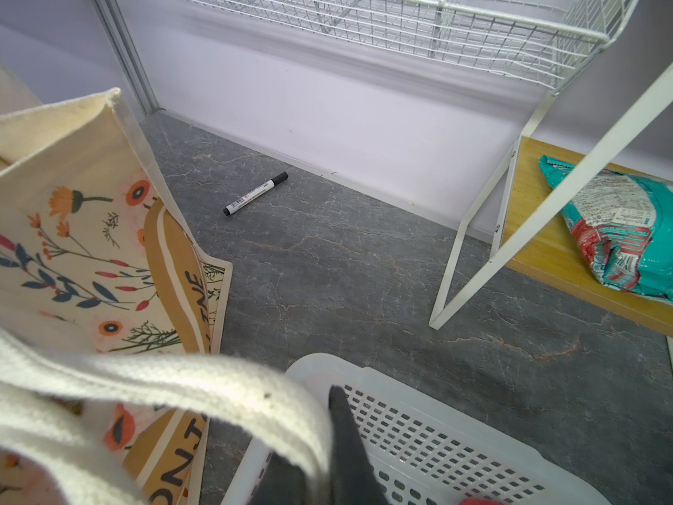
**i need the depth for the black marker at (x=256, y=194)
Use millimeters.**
493 millimeters.

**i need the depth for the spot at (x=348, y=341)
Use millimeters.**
373 millimeters.

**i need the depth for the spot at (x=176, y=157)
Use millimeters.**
551 millimeters.

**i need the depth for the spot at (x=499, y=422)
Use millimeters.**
338 millimeters.

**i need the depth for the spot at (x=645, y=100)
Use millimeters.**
152 millimeters.

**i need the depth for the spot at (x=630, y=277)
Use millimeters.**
240 millimeters.

